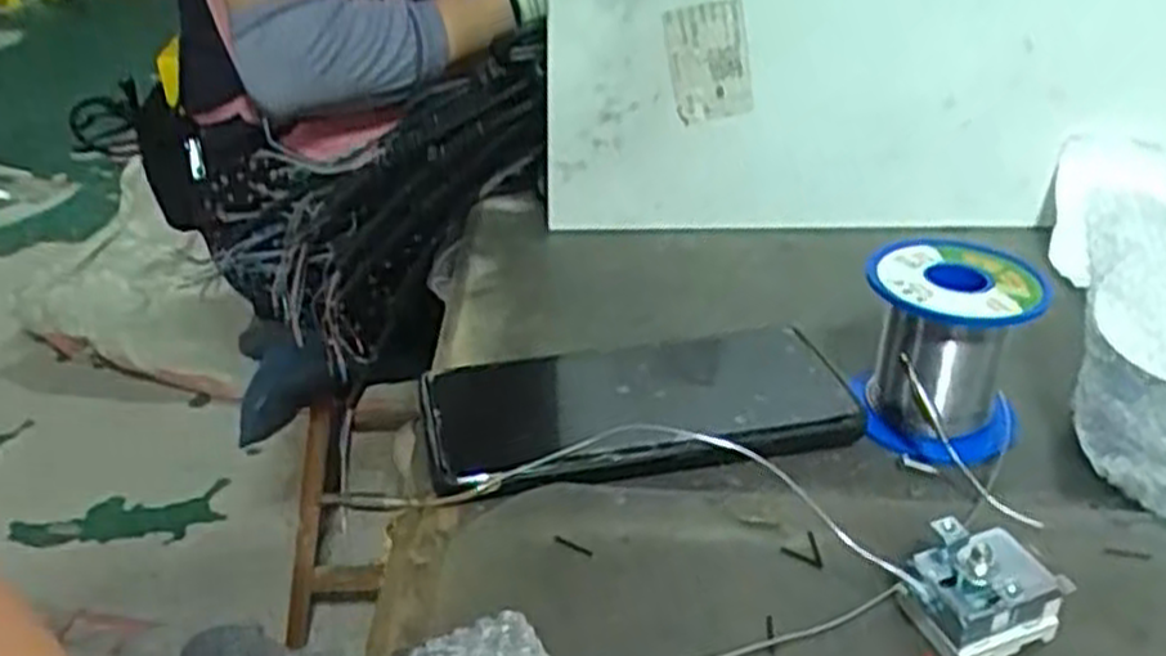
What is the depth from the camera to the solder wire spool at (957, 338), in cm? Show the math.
Edges: (944, 238), (944, 465)
Actual size across the view ≈ 8.9 cm
Size in pixels = 465 - 238 = 227 px
Focal length ≈ 1000 px
Distance from the camera = focal length × actual size / size in pixels = 1000 × 8.9 / 227 = 39.2 cm
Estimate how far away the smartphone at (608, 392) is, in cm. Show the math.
Edges: (425, 437), (847, 380)
Actual size across the view ≈ 16.9 cm
Size in pixels = √((847 - 425)² + (437 - 380)²) = 426 px
Distance from the camera = focal length × actual size / size in pixels = 1000 × 16.9 / 426 = 39.7 cm
